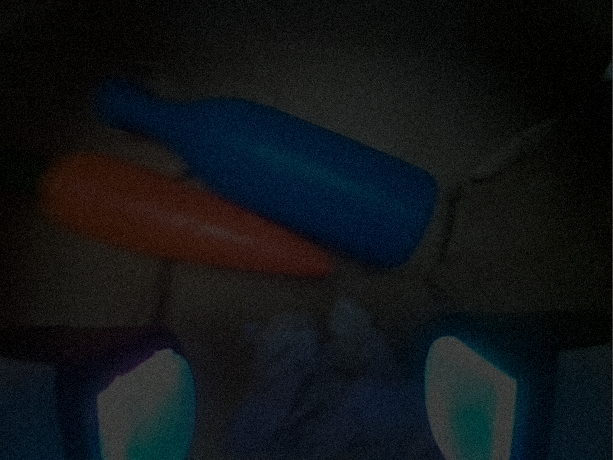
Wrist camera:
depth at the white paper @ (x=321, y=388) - 0.083 m
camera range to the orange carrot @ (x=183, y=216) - 0.095 m
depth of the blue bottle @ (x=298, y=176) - 0.091 m
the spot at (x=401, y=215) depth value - 0.087 m
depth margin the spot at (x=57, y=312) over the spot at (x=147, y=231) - 0.032 m
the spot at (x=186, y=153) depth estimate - 0.098 m
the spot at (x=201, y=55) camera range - 0.114 m
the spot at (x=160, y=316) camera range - 0.124 m
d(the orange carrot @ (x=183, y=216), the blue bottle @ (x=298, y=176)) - 0.036 m
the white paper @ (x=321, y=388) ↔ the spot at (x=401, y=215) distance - 0.052 m
